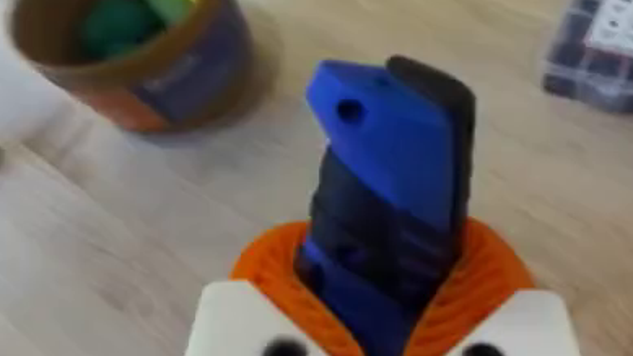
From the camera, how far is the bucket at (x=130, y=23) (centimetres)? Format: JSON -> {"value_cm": 43.5}
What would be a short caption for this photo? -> Gripper holding a blue and black object
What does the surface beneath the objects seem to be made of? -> It seems to be made of light wood or a wood-look material.
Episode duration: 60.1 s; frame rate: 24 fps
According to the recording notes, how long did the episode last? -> The episode lasted 60.1 s.
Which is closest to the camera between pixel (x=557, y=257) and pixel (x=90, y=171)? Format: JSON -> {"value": "pixel (x=557, y=257)"}
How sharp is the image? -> The image is blurry, with soft edges throughout.
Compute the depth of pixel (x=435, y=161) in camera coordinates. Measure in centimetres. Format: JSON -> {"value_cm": 14.0}
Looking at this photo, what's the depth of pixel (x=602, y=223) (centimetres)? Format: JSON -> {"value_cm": 32.6}
